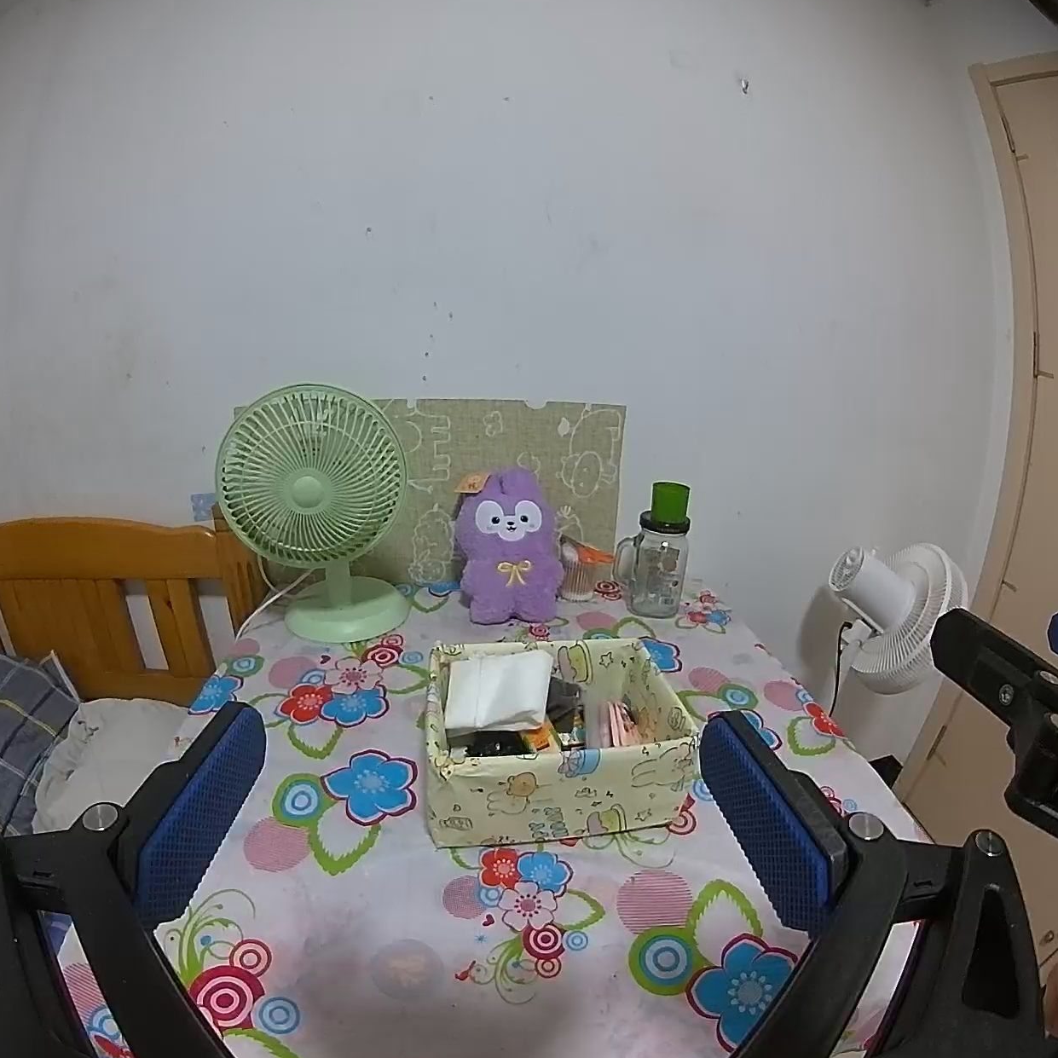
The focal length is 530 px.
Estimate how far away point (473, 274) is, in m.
0.673
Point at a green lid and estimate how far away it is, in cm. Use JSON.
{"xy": [670, 497], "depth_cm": 66.6}
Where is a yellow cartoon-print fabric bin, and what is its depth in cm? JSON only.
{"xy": [538, 797], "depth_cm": 33.7}
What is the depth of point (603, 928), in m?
0.287
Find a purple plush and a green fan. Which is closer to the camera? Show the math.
Purple plush: at (505, 528), depth ~ 70.9 cm
Green fan: at (310, 463), depth ~ 52.8 cm
Comparison: 52.8 < 70.9
Closer to the camera: green fan
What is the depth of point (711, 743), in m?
0.104
